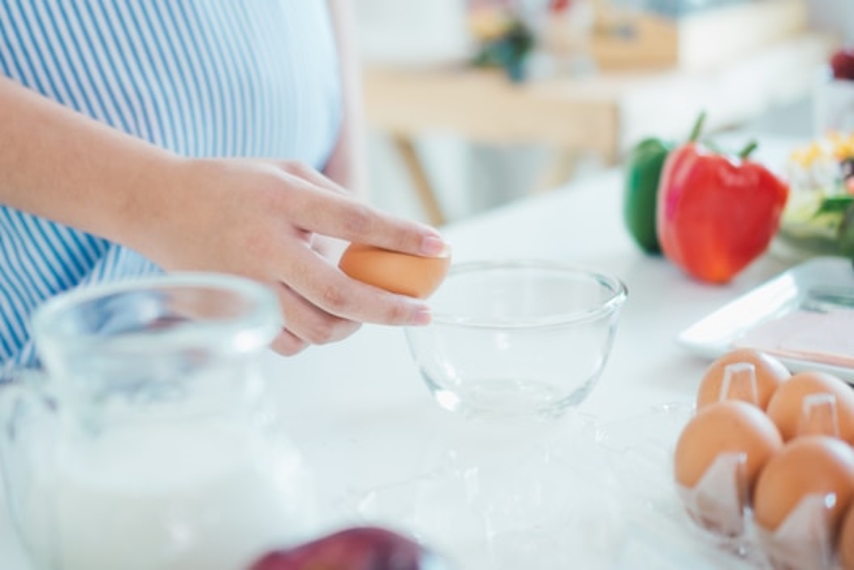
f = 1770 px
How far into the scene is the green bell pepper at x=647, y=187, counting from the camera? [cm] 125 centimeters
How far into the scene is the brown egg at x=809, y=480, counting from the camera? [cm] 77 centimeters
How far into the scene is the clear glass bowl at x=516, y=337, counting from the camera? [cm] 96 centimeters
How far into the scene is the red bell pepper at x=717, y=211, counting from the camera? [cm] 117 centimeters
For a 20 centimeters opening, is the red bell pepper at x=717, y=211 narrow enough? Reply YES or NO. YES
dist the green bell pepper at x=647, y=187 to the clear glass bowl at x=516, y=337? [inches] 13 inches
